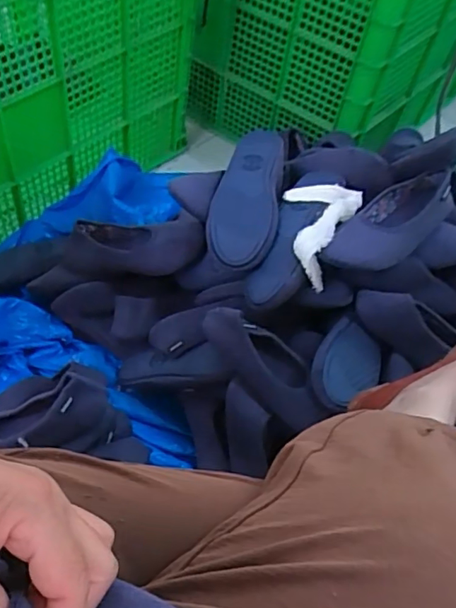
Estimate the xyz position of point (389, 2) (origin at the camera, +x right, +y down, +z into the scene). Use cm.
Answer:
(26.6, -50.3, 108.1)

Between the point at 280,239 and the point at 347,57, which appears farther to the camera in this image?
the point at 347,57

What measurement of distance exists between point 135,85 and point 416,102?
712mm

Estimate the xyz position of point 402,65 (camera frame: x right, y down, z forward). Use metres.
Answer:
(0.348, -0.474, 1.276)

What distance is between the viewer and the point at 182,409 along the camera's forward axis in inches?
34.81

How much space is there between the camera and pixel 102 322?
97.6 centimetres

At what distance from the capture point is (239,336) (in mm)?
772

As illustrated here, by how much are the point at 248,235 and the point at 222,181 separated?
9.3 centimetres

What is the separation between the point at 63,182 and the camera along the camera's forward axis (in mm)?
1197

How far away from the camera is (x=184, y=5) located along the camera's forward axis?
1222 millimetres

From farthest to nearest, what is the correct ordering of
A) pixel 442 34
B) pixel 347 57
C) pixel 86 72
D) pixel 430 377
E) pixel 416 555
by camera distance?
pixel 442 34 → pixel 347 57 → pixel 86 72 → pixel 430 377 → pixel 416 555

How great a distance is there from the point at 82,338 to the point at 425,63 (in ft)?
3.33

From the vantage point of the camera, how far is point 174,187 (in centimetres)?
86.7

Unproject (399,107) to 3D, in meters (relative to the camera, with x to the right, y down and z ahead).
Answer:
(0.389, -0.441, 1.427)

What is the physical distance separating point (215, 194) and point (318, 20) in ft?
1.91

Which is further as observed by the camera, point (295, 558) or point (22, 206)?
point (22, 206)

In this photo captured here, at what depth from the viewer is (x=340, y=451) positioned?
338mm

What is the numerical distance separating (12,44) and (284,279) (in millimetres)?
604

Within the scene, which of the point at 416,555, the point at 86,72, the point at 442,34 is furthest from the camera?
the point at 442,34

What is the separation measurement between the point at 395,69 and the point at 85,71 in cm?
63.3

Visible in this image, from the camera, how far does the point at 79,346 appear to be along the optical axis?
0.97m

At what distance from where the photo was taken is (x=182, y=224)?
93.2 cm

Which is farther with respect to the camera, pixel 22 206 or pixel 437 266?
pixel 22 206
